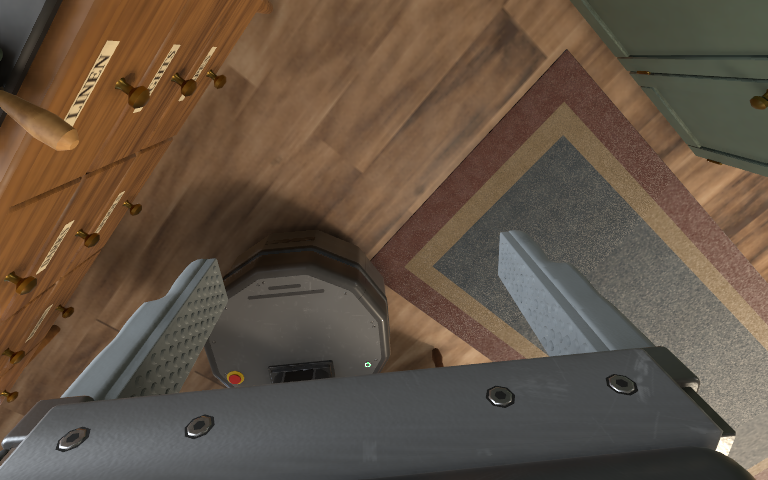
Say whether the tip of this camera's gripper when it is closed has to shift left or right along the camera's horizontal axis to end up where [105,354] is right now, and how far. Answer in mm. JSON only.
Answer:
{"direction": "left", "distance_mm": 64}

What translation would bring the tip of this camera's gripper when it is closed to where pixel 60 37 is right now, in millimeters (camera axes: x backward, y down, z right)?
(-164, -174, -253)

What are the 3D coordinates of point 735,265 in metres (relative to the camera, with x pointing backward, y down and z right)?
(-1.386, 0.087, 1.203)

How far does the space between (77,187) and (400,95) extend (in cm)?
78.4

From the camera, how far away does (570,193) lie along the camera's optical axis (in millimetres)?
1241

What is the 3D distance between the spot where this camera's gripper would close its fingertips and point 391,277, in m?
1.172

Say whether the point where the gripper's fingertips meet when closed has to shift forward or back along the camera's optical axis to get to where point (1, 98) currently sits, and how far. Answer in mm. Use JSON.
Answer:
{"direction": "forward", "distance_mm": 139}

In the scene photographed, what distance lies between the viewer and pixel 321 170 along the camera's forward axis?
1174 millimetres

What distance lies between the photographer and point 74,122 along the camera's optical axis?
426mm

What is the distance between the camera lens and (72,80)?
357 millimetres

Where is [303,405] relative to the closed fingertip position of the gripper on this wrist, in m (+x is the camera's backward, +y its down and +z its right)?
(0.094, 0.018, -0.005)

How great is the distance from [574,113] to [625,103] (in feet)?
0.484

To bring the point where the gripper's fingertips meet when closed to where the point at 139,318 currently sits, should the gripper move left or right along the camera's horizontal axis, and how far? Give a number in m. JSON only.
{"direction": "left", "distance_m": 0.064}

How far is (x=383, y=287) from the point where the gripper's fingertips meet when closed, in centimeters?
107.0

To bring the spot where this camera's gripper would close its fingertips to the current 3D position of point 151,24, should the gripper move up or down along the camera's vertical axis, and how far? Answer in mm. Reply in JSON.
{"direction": "up", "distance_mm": 240}

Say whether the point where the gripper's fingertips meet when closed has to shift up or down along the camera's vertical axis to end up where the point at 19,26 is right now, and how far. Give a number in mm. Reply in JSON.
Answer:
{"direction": "up", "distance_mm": 175}

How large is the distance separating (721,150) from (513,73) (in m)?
0.548

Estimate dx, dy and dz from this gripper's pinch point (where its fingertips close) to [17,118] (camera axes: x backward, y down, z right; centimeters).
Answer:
(-14.2, -10.2, -26.7)

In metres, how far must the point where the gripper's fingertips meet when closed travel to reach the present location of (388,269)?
1.156

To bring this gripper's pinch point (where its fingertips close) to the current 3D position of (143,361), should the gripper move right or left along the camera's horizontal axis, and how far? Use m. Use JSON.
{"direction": "left", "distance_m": 0.053}
